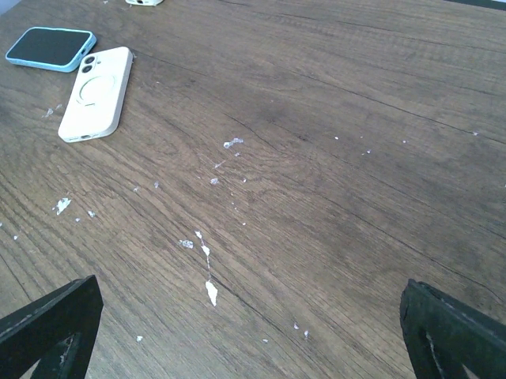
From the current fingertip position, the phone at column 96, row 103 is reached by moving 20.1 cm to the left, 0.7 cm up and 32.1 cm forward.
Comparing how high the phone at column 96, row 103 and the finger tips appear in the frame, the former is higher.
